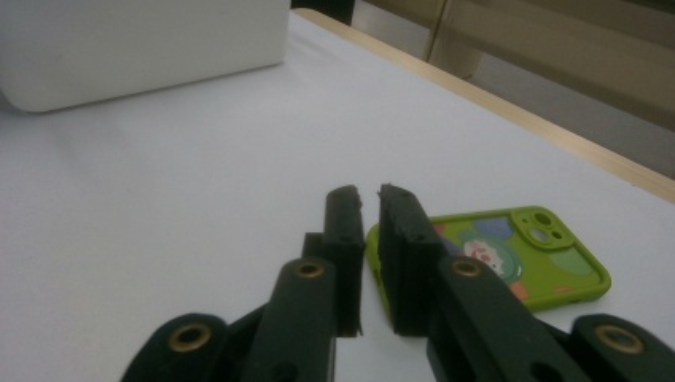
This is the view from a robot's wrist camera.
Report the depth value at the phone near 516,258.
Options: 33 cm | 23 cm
23 cm
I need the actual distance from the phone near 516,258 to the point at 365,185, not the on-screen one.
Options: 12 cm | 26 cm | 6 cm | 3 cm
12 cm
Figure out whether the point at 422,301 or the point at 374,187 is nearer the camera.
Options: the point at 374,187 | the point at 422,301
the point at 422,301
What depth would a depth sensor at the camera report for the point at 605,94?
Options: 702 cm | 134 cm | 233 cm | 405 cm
134 cm
